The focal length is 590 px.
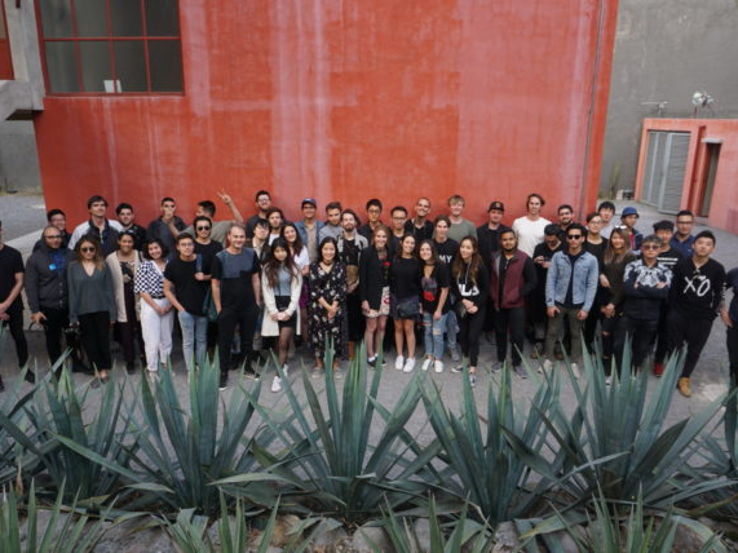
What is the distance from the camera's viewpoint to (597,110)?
23.9ft

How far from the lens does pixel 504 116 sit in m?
7.39

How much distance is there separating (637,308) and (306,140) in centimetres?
432

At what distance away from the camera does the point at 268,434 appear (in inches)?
138

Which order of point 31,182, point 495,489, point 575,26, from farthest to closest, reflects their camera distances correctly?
point 31,182 → point 575,26 → point 495,489

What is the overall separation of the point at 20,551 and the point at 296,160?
5.75 m

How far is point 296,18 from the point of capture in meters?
7.15

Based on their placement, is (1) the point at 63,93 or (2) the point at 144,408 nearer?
(2) the point at 144,408

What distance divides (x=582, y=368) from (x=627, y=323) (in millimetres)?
787

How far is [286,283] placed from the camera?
19.6ft

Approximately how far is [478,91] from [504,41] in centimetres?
65

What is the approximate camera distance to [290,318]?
604 cm

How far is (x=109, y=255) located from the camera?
242 inches

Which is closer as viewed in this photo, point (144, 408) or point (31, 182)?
point (144, 408)

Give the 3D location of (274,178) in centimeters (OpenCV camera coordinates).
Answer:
(-121, -125, 755)

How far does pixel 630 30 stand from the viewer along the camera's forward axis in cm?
1900

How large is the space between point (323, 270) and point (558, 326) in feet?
8.48

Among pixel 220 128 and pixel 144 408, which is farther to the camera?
pixel 220 128

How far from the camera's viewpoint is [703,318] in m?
5.57

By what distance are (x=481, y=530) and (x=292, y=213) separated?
560 centimetres

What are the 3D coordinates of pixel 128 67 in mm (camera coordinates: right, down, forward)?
(-3871, -3360, 9487)

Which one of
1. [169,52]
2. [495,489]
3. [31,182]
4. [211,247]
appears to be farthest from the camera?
[31,182]

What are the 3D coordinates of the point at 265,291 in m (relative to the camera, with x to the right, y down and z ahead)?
(-1.05, 0.15, 6.00)
